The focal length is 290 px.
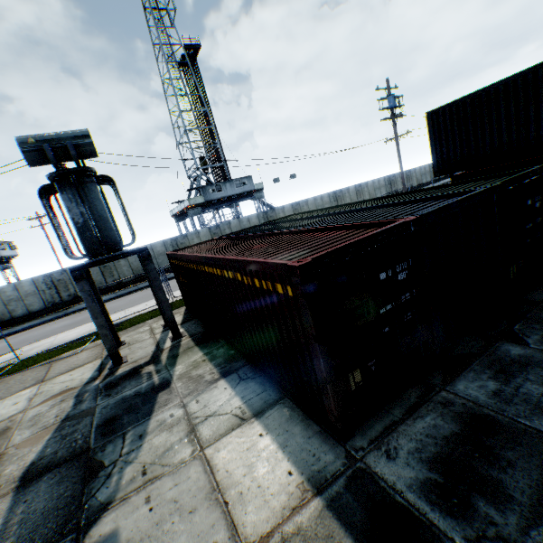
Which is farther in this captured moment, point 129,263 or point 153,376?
point 129,263

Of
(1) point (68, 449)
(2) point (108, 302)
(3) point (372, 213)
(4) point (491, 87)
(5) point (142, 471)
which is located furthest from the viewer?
(2) point (108, 302)

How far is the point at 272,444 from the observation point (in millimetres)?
4926

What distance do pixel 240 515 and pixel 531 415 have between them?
4.40 metres

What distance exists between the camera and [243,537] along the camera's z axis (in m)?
3.64

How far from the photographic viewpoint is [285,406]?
5.78 meters

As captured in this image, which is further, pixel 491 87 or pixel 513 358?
pixel 491 87

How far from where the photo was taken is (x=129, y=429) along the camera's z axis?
6.47m

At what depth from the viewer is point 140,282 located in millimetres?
28826

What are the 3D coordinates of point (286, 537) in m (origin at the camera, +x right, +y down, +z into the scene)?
(0.19, 3.26, 3.49)

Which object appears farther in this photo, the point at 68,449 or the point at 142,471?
the point at 68,449

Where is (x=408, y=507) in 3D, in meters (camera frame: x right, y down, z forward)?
(1.67, 2.86, 3.42)

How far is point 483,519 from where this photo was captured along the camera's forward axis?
3095 millimetres

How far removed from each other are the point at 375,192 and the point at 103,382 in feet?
139

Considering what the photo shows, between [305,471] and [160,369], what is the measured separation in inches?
241

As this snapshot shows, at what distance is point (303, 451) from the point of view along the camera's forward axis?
4623 mm

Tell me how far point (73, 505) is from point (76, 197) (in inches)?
318

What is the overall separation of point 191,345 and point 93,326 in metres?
10.00

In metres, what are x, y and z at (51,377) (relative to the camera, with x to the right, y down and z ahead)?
(-8.19, 3.95, 10.90)

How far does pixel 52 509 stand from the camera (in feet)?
16.2

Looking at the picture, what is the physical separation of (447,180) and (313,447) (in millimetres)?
54866

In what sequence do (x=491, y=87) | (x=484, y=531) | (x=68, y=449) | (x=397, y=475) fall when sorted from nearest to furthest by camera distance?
(x=484, y=531)
(x=397, y=475)
(x=68, y=449)
(x=491, y=87)

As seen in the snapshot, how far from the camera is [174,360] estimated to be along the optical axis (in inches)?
368
